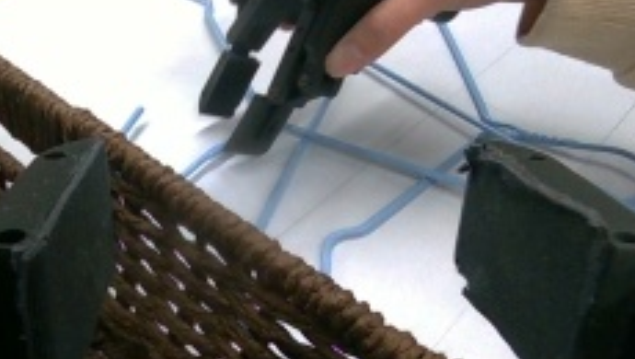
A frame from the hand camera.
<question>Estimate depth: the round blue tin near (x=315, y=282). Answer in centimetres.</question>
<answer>I can't find the round blue tin in this picture.</answer>
<question>At what distance from the camera does the surface at (x=423, y=34) appear (centimetres)?</question>
<answer>Maybe 47.4 cm.</answer>
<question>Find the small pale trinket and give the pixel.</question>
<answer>This image doesn't seem to have a small pale trinket in it.</answer>
<question>Give a pixel on a wicker basket, and its distance along the optical axis in centimetres.</question>
<answer>(x=271, y=318), 15.3 cm</answer>
<question>how far away is the surface at (x=608, y=156) from the camera in this shot
Answer in centimetres.</question>
<answer>Roughly 39.5 cm from the viewpoint.</answer>
